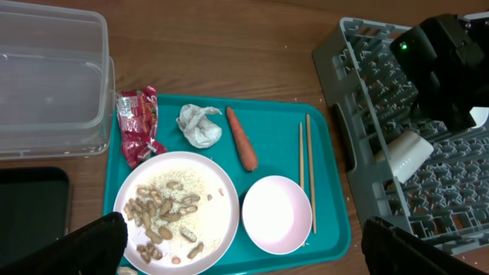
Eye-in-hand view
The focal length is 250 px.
Question: hmm, the white bowl near column 277, row 212... left of my hand or right?
Answer: right

Question: Find the depth of the white bowl near column 277, row 212. Give it in inches.
Answer: roughly 17.0 inches

